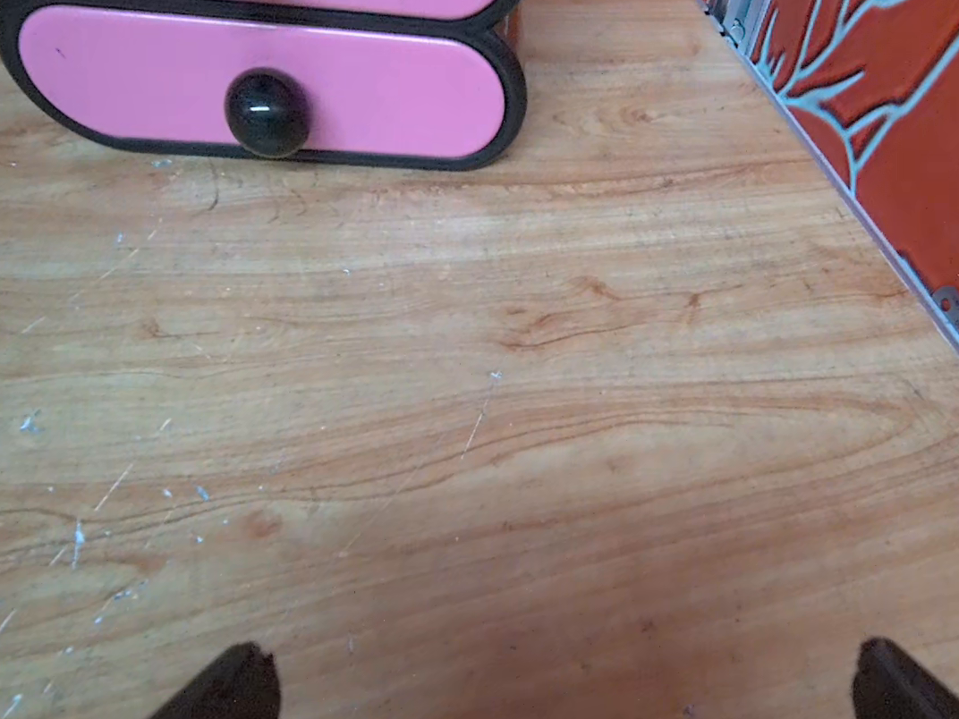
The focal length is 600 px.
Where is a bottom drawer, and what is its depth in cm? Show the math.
Location: (407, 94)
Edges: (5, 62), (523, 108)
Apparent size = sqrt((523 - 5)^2 + (108 - 62)^2) = 520 px
Physical size: about 19.7 cm
Distance = focal length * physical size / apparent size = 600 * 19.7 / 520 = 22.7 cm
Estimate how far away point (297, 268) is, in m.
0.230
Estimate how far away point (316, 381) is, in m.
0.201
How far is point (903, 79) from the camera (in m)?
0.331
